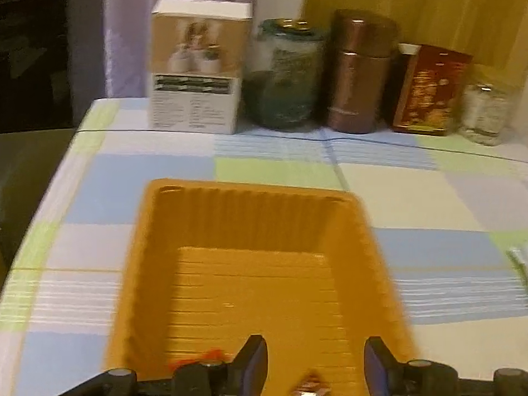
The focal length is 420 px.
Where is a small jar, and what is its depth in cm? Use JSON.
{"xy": [488, 98], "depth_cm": 69.8}
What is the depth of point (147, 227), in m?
0.330
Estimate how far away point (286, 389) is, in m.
0.317
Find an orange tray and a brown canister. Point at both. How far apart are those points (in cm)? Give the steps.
Orange tray: at (224, 262), depth ≈ 40.9 cm
Brown canister: at (363, 38), depth ≈ 58.4 cm
Offset in the image plane ≈ 37.2 cm
Depth offset = 58.4 - 40.9 = 17.5 cm
Distance = √(offset in the image plane² + depth offset²) = √(37.2² + 17.5²) = 41.1 cm
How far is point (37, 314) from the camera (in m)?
0.310
